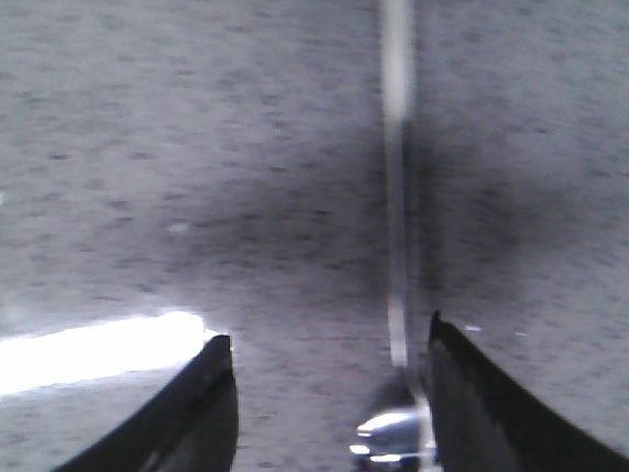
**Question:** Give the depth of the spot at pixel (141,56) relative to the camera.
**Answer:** 6.9 inches

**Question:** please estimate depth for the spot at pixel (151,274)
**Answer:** 7.2 inches

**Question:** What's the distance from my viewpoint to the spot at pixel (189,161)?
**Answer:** 7.1 inches

